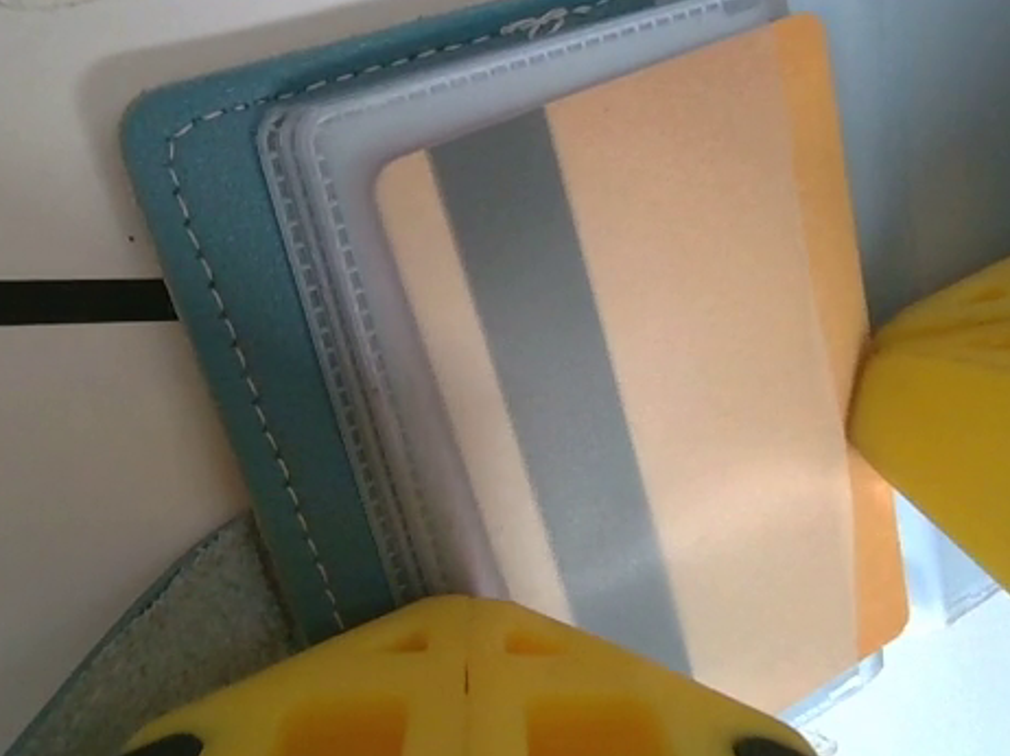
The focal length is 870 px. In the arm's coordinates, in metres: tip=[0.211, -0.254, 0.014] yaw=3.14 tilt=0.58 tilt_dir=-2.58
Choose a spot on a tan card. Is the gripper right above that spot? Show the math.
Tan card: pixel (676, 363)
Where the gripper would land: (440, 615)
Error right in the image ≈ 0.023 m
Error up in the image ≈ 0.029 m
Image right, in the arm's axes = (cos(yaw), sin(yaw)) = (cos(3.14), sin(3.14)) = (-1.000, 0.002)
Image up, in the arm's axes = (-sin(yaw), cos(yaw)) = (-0.002, -1.000)
Move = error right · image right + error up · image up = 0.023 · (-1.000, 0.002) + 0.029 · (-0.002, -1.000) = (-0.023, -0.029) m
New position = tip + move = (0.211, -0.254) + (-0.023, -0.029) = (0.188, -0.283) m
Length of the move = √((-0.023)² + (-0.029)²) = 0.037 m
Lined up (within 0.02 m)? 0.037 ≥ 0.02, so no
